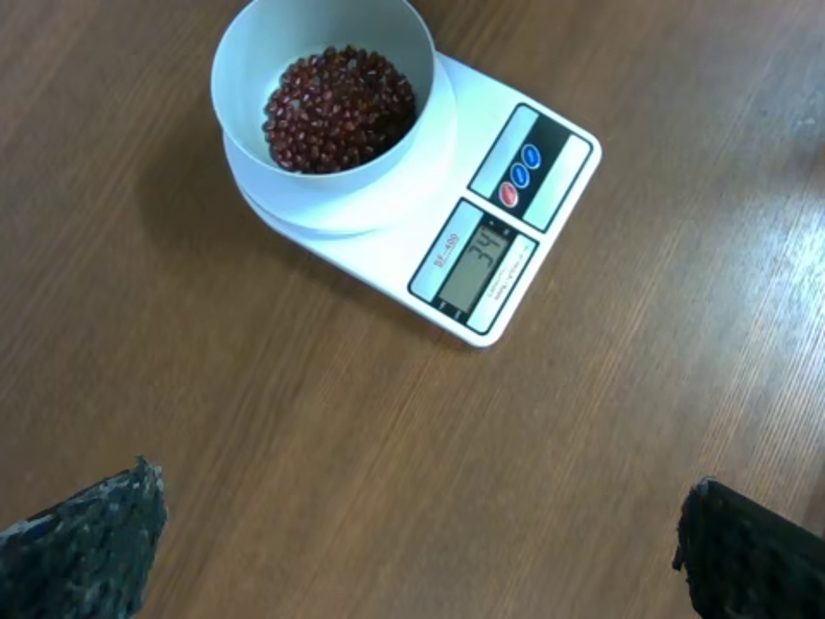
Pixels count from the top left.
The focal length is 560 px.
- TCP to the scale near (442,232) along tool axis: 254 millimeters
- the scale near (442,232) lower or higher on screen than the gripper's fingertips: higher
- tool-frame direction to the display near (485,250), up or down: down
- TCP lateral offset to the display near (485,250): right 34 millimeters
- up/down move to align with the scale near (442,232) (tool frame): down 35 millimeters
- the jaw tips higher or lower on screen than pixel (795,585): higher
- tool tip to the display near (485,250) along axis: 250 millimeters
